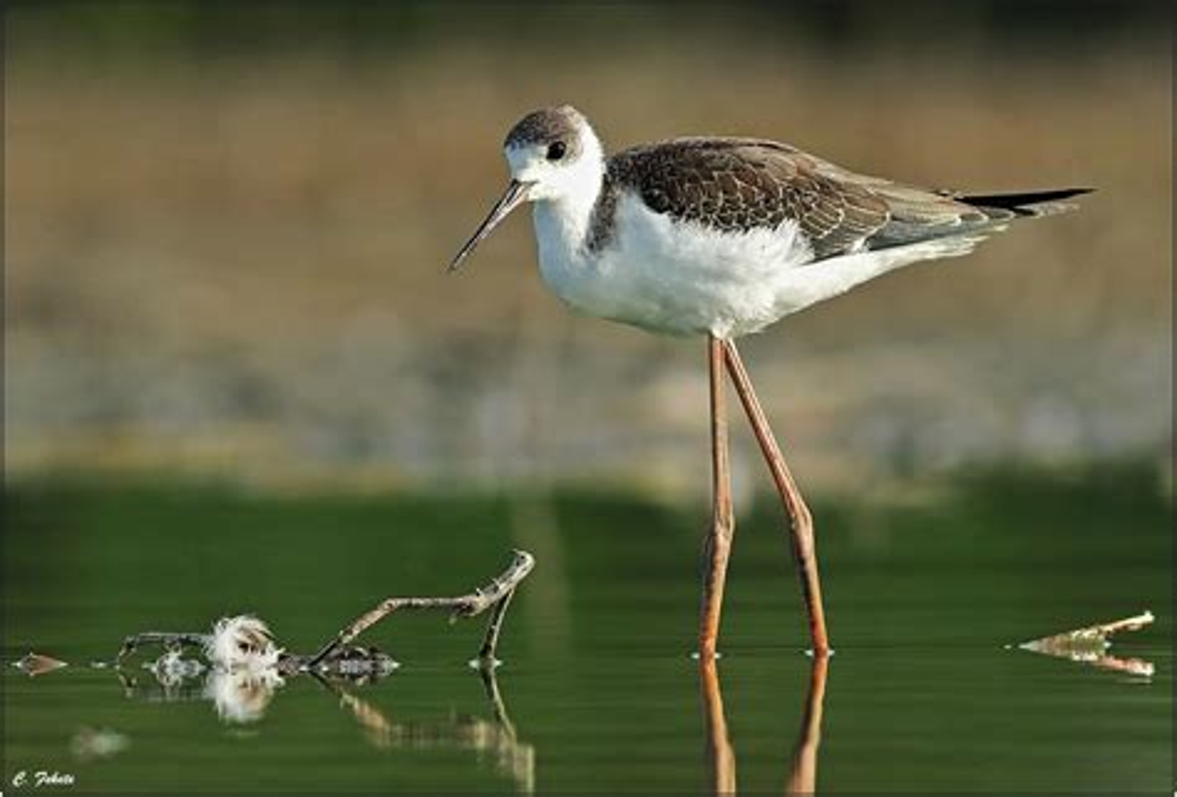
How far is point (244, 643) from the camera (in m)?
10.070
